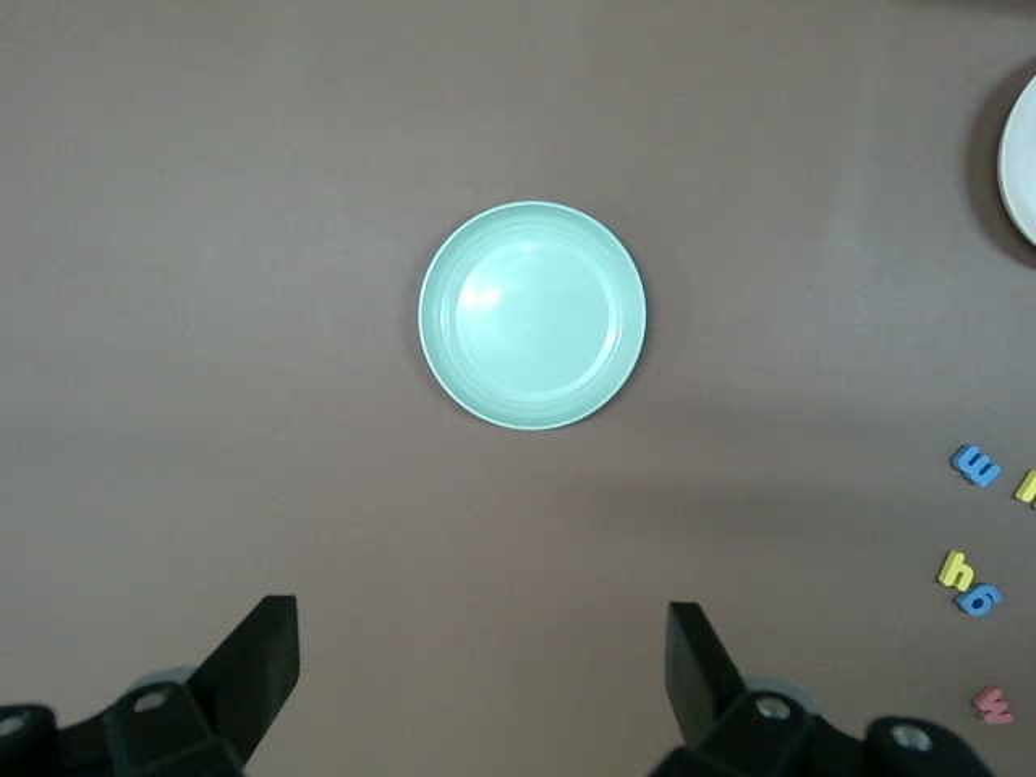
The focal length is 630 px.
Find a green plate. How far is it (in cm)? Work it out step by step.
Location: (530, 311)
Endpoints: (532, 203), (532, 429)
Apparent size = 429 − 203 = 226 px
Real size ≈ 19.9 cm
Depth = focal length × real size / apparent size = 630 × 19.9 / 226 = 55.5 cm
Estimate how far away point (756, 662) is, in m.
0.604
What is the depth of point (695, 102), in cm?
55.4
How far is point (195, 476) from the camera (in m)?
0.598
